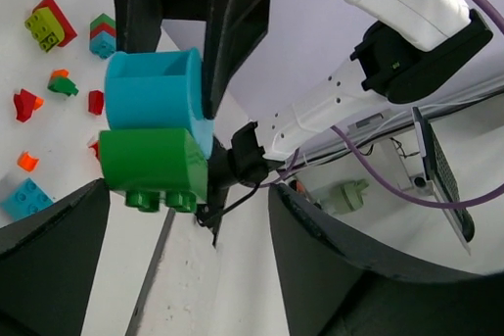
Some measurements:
| the green brick at 153,162 left or right of hand | left |
